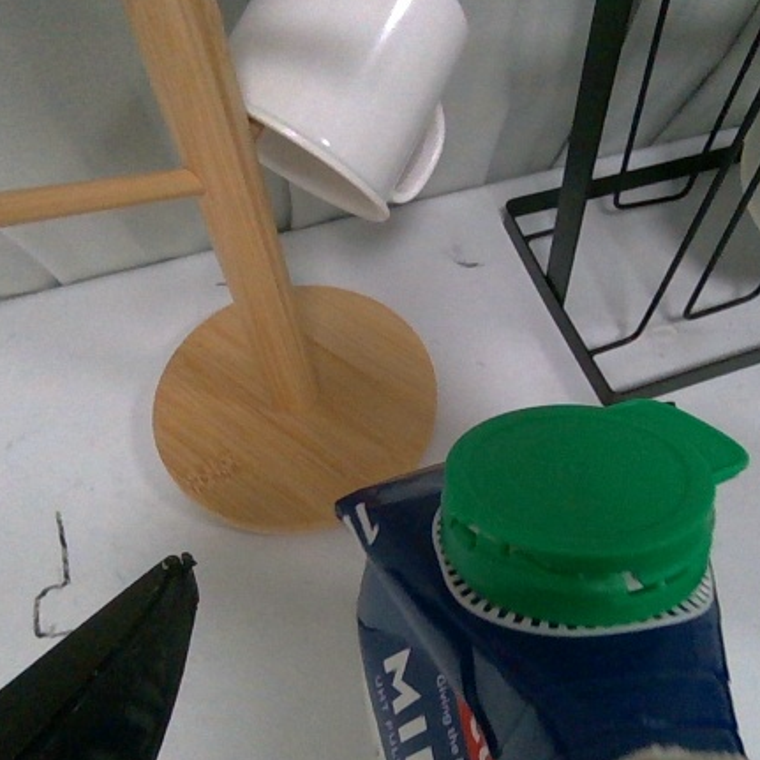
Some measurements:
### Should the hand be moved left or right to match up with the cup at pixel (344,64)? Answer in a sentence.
The side of the gripper that the cup at pixel (344,64) is on is the left.

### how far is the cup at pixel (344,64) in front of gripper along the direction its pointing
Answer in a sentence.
Ignoring sideways offset, the cup at pixel (344,64) is ahead of the fingertips along the tool axis by 14.6 cm.

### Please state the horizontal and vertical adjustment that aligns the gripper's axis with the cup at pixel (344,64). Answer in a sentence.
The alignment correction needed for the cup at pixel (344,64) in gripper coordinates is 2.6 cm left and 5.6 cm up.

